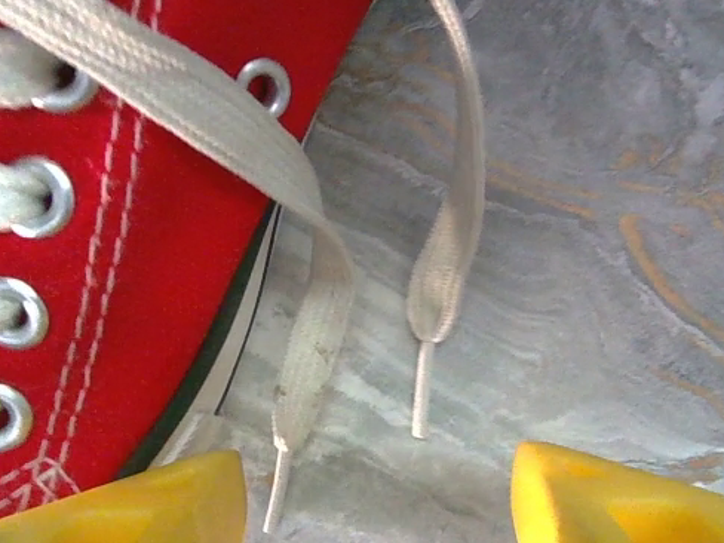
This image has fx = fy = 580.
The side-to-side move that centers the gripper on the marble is 53 mm to the right.
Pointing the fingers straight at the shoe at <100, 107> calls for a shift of 32 mm to the left and 59 mm up.
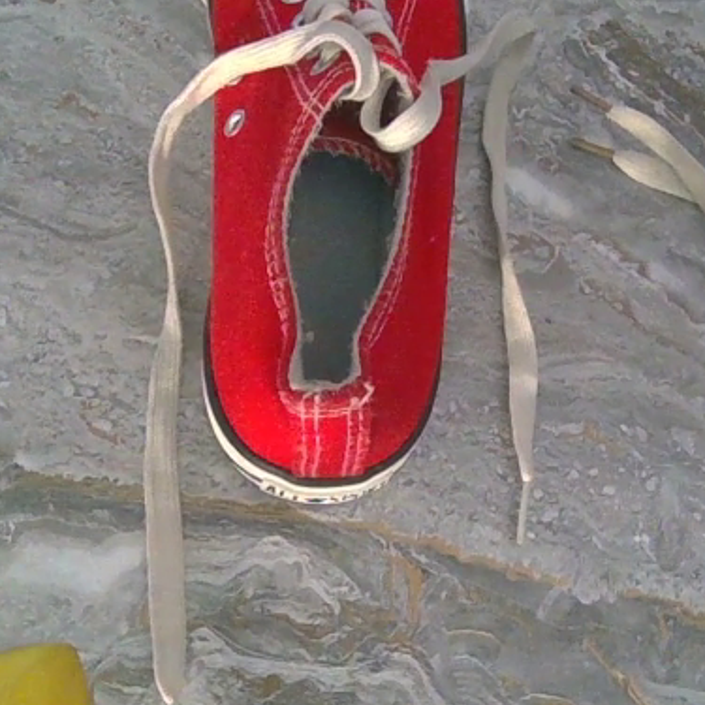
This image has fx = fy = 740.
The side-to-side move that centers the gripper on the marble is 3 mm to the right.
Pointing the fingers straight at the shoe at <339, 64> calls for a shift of 17 mm to the left and 68 mm up.
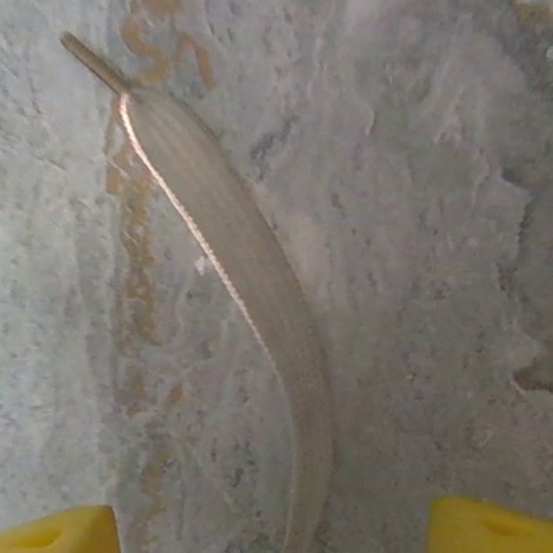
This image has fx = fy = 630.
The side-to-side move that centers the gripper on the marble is 35 mm to the right.
